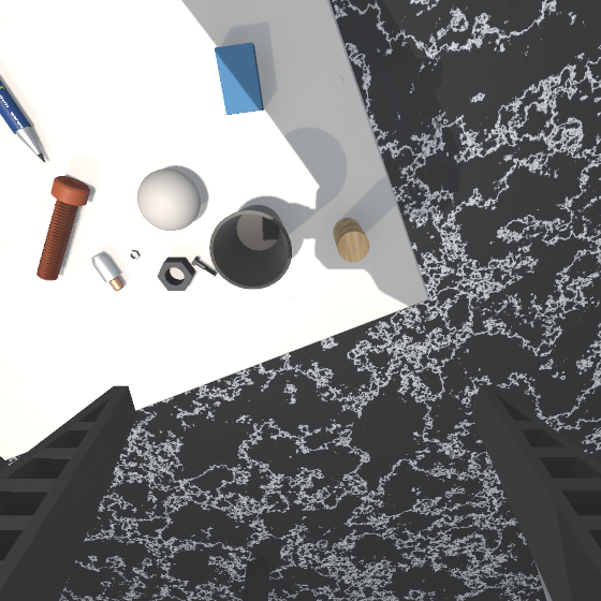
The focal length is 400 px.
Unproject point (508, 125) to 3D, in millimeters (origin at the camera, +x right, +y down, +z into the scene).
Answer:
(624, -527, 1211)

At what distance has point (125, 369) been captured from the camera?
49.2 centimetres

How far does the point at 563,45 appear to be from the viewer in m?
1.13

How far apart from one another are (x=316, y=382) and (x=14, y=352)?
122.0 centimetres

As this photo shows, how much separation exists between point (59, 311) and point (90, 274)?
64 mm

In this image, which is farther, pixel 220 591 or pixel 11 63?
pixel 220 591

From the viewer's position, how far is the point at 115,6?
339 mm

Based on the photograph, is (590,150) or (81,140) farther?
(590,150)

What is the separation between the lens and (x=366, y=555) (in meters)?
2.05

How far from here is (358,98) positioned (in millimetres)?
369

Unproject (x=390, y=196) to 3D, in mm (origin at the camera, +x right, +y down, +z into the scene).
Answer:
(90, -104, 407)

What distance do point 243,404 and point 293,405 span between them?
206mm

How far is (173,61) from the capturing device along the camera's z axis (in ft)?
1.17

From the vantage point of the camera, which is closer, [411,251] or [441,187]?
[411,251]

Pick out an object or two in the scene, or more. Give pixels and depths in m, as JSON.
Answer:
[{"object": "cylinder", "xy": [350, 239], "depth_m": 0.370}, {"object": "cup", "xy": [251, 248], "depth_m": 0.424}, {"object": "plug", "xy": [107, 270], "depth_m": 0.422}, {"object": "block", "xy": [239, 78], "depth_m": 0.344}, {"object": "nut", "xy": [173, 281], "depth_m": 0.434}, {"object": "ball", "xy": [169, 200], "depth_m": 0.352}]

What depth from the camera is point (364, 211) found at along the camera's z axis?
1.354 ft

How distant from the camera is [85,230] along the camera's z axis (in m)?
0.42

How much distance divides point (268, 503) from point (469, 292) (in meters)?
1.32
